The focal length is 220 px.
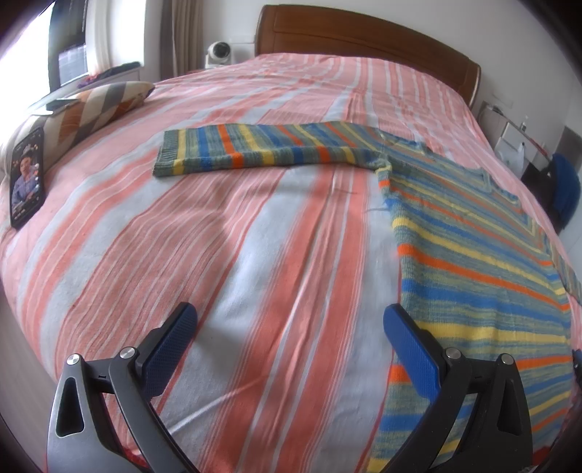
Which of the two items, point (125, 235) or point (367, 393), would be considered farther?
point (125, 235)

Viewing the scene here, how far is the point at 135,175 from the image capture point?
175 mm

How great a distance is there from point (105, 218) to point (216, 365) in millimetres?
142

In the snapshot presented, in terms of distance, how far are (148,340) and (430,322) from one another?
0.489ft

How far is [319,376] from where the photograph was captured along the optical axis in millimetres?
96

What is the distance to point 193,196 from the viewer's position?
0.545ft

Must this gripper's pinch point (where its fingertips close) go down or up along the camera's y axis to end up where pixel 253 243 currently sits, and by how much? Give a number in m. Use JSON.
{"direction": "up", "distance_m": 0.033}

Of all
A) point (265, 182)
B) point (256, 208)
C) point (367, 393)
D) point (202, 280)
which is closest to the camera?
point (367, 393)

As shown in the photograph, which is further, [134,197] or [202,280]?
[134,197]

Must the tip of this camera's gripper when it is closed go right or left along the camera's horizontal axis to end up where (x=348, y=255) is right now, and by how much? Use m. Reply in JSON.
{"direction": "right", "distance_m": 0.040}

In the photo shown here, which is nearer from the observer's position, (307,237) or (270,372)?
(270,372)

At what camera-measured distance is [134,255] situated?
12.2cm

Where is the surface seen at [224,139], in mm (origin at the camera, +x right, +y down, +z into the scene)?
(-74, -116, 233)

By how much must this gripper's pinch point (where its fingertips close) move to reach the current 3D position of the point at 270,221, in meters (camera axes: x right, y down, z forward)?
(-0.013, -0.049, 0.027)

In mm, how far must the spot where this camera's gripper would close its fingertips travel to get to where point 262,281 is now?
19

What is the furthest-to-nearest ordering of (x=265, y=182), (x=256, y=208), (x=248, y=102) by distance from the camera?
1. (x=248, y=102)
2. (x=265, y=182)
3. (x=256, y=208)

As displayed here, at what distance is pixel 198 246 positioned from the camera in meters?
0.136

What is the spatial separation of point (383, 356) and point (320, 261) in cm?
6.9

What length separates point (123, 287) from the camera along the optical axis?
10.7 cm

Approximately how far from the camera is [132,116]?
30.4 centimetres

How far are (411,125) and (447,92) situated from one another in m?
1.168

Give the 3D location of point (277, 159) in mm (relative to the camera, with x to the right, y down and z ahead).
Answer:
(-11, -78, 205)

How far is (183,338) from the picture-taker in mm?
87

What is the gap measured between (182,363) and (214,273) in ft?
0.180

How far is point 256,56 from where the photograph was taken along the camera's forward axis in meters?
1.383

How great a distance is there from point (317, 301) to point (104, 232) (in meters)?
0.160

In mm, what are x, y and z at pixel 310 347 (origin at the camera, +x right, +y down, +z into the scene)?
(11, 54, 105)
